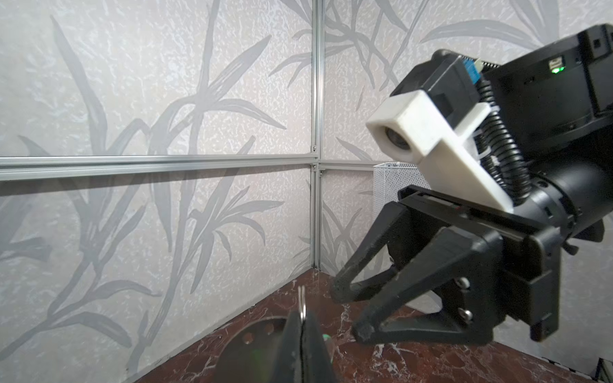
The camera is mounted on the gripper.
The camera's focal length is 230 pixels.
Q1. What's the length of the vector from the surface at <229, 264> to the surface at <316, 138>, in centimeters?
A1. 49.4 cm

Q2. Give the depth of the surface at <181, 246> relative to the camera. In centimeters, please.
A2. 52.6 cm

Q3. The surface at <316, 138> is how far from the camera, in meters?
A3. 0.849 m

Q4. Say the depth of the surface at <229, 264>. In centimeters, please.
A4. 63.1 cm

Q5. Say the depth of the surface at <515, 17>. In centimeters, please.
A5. 51.6 cm

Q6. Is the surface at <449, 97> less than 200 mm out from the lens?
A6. Yes

